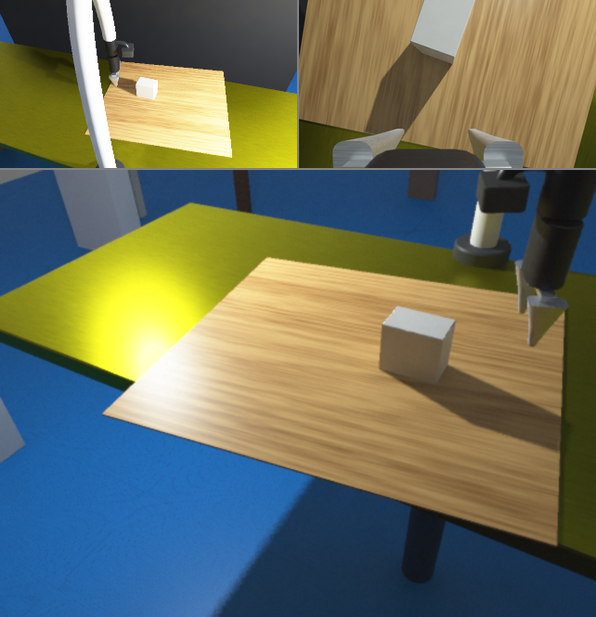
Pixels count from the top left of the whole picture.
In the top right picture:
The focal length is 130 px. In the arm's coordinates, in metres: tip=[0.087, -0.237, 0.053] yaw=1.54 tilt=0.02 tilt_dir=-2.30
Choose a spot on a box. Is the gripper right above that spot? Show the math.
Box: at (441, 27)
Where the gripper would land: (440, 112)
Error right in the picture ≈ 0.005 m
Error up in the picture ≈ 0.098 m
Picture right, in the arm's axes = (cos(yaw), sin(yaw)) = (cos(1.54), sin(1.54)) = (0.031, 1.000)
Picture up, in the arm's axes = (-sin(yaw), cos(yaw)) = (-1.000, 0.031)
Move = error right × picture right + error up × picture up = 0.005 × (0.031, 1.000) + 0.098 × (-1.000, 0.031) = (-0.098, 0.008) m
Target = tip + move = (0.087, -0.237) + (-0.098, 0.008) = (-0.011, -0.229) m
Length of the move = √((-0.098)² + 0.008²) = 0.098 m
Lined up (within 0.02 m)? 0.098 ≥ 0.02, so no
